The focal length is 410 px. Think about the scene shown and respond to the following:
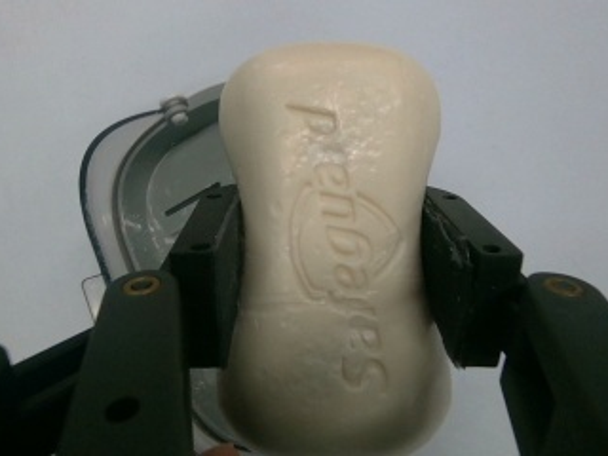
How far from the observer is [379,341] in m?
0.08

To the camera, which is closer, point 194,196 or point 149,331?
point 149,331

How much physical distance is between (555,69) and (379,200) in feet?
0.60

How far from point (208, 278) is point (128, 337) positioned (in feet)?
0.06

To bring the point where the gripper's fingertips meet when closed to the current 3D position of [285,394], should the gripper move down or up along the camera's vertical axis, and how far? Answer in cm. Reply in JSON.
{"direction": "down", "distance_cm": 3.6}

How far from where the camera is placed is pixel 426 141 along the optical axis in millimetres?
90

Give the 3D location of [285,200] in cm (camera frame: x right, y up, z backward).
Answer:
(-0.4, 0.5, -8.0)

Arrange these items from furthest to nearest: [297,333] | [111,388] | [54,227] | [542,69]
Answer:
[542,69] > [54,227] > [297,333] > [111,388]

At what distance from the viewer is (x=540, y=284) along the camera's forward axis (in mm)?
72

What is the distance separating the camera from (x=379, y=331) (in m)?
0.08

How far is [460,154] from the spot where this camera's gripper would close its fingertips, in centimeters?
11.7

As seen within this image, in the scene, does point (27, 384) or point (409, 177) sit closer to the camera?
point (27, 384)

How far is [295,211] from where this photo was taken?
80 millimetres

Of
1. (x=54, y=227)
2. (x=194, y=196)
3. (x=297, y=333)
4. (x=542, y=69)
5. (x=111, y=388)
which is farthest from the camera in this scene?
(x=542, y=69)

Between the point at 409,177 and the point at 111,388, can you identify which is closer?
the point at 111,388

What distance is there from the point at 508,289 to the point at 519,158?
14.6 centimetres

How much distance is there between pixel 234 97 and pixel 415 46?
0.509ft

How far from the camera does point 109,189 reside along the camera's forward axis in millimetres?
140

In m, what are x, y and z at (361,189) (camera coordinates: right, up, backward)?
(0.011, 0.008, -0.080)

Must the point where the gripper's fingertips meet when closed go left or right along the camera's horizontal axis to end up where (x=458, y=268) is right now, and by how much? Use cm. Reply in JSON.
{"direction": "right", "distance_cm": 2.5}

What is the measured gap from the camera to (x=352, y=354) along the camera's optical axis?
0.08 metres

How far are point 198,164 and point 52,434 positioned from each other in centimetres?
10.9

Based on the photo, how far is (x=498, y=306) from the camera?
7.5cm

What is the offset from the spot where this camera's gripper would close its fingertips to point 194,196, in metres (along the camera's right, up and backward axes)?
(-0.045, 0.007, -0.047)

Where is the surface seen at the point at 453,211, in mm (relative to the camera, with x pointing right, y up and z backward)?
(33, 4, -90)

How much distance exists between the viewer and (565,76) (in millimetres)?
206

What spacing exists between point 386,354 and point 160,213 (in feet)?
0.36
